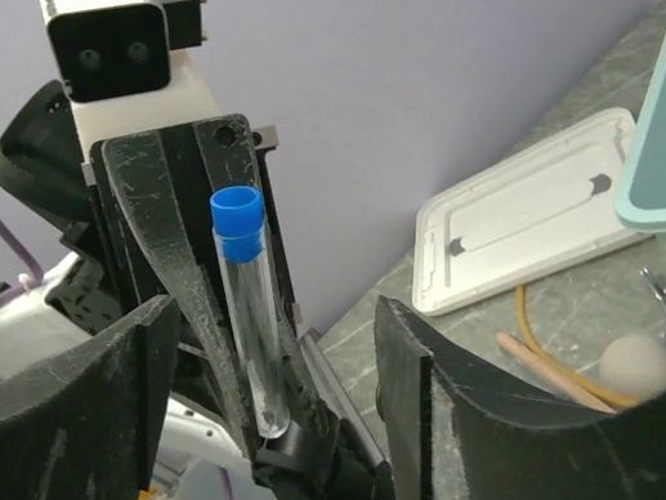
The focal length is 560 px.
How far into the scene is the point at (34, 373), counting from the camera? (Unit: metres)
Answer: 0.090 metres
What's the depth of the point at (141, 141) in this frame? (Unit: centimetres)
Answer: 20.1 centimetres
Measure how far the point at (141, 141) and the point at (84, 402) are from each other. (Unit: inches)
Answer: 5.4 inches
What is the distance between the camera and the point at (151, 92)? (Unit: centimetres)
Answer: 22.2 centimetres
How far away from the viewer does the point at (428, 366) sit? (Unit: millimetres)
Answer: 95 millimetres
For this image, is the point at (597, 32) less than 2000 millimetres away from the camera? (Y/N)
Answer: Y
